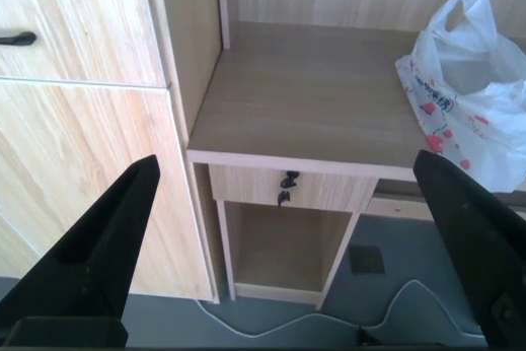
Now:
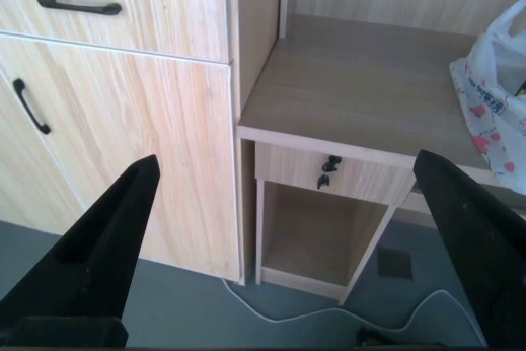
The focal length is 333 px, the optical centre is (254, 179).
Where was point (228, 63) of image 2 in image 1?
[166, 87]
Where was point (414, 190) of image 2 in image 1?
[375, 195]
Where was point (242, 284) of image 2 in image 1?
[217, 303]
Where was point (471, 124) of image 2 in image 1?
[423, 123]
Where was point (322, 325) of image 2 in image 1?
[303, 333]
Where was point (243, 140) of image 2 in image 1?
[195, 164]
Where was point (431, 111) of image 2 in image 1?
[383, 113]
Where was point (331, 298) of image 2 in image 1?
[309, 304]
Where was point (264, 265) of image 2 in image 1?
[236, 281]
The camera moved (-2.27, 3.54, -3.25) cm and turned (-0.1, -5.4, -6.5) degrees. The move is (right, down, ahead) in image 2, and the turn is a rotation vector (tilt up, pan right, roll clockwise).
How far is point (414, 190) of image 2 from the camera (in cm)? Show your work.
Match in image 1: (375, 195)
Lens distortion: small
Corrected for the turn = (375, 195) rotated by (0.1, 5.4, 6.5) degrees = (409, 211)
Shift in y = 211 - 190 = 21 px
Pixels from centre = 211 - 179 = 32 px
Depth = (focal length * move down - pixels from centre * move ahead) / shift = (333 * 3.54 - 32 * (-3.25)) / 21 = (1178.82 - (-104)) / 21 = 1282.82 / 21 = 61.1 cm
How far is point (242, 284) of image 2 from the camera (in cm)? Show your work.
Match in image 1: (217, 303)
Lens distortion: small
Corrected for the turn = (217, 303) rotated by (0.1, 5.4, 6.5) degrees = (235, 298)
Shift in y = 298 - 284 = 14 px
Pixels from centre = 298 - 179 = 119 px
Depth = (focal length * move down - pixels from centre * move ahead) / shift = (333 * 3.54 - 119 * (-3.25)) / 14 = (1178.82 - (-386.75)) / 14 = 1565.57 / 14 = 111.8 cm
